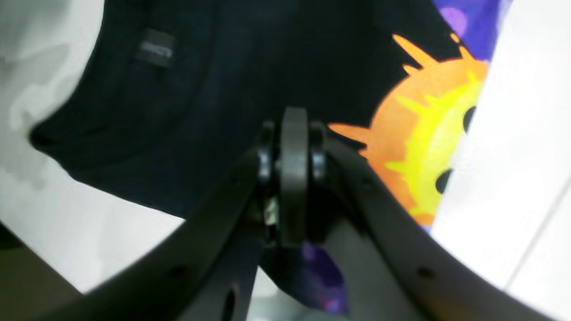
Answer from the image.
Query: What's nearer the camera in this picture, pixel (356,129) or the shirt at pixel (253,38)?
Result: pixel (356,129)
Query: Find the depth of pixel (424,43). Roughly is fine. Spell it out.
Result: eighteen centimetres
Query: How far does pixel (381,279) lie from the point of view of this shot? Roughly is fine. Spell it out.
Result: six centimetres
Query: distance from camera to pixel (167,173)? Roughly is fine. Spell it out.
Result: twenty-five centimetres
